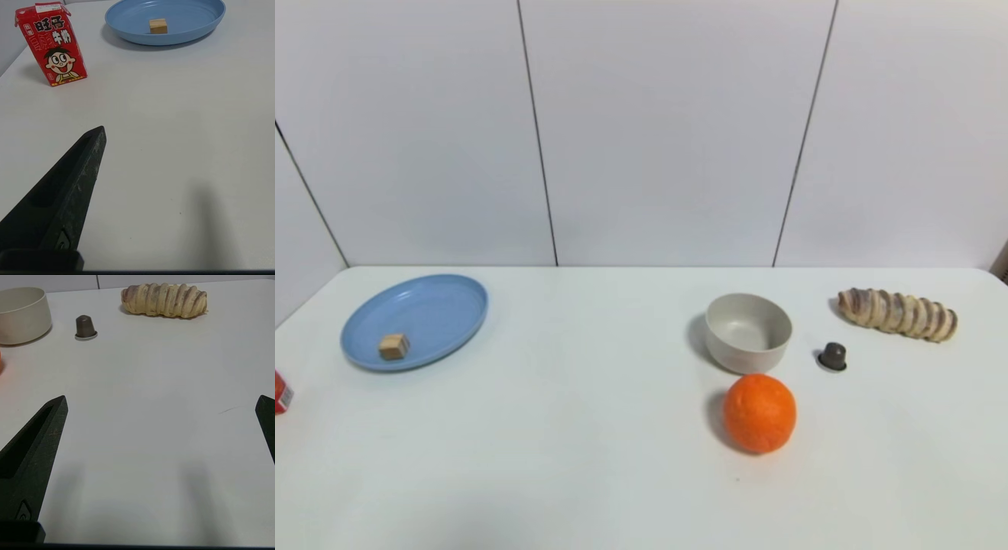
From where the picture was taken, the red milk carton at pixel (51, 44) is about 30 cm away.
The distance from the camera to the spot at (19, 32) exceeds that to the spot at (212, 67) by 12 cm.
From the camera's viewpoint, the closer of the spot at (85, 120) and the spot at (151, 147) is the spot at (151, 147).
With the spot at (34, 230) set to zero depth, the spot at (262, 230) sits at 9 cm.
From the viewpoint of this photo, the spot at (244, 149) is 21 cm away.
